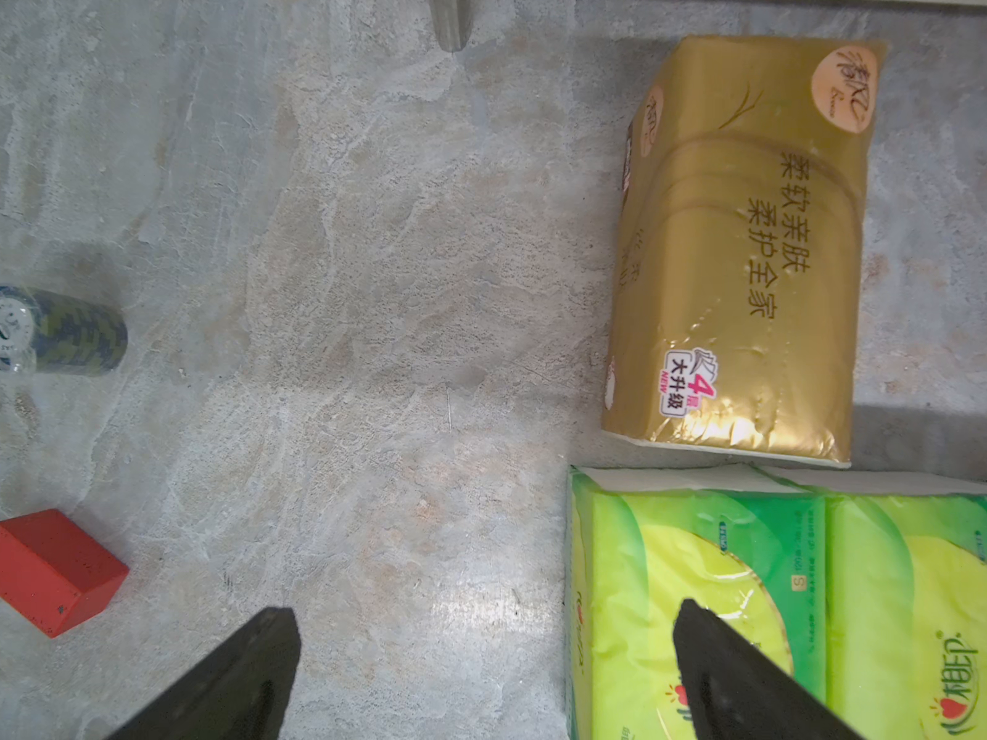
Input: If this image were projected onto a see-through screen, is the small camouflage-patterned roll at column 49, row 331 on the left or right for viewers on the projector's side?
Output: Left.
Input: If you covered the right half of this photo with your hand, would most of the red block at column 46, row 571 still be visible?
Output: Yes.
Input: If you guide a person sharing the camera's view toward the small camouflage-patterned roll at column 49, row 331 by clock directions, with 12 straight ahead, is it closer to 9 o'clock or 3 o'clock?
Output: 9 o'clock.
